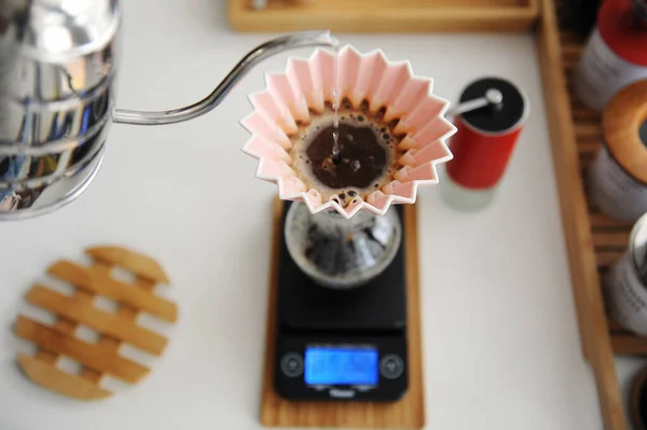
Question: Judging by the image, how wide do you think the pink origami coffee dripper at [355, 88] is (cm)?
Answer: Around 12.2 cm.

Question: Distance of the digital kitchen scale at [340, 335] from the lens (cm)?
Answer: Around 85.3 cm.

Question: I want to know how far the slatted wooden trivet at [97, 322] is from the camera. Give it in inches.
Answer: Around 34.3 in.

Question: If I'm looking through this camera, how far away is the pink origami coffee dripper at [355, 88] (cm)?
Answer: Around 77.6 cm.

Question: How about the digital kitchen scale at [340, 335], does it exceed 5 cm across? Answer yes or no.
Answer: Yes.

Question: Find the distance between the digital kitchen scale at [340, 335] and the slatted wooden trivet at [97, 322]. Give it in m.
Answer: Around 0.204 m.

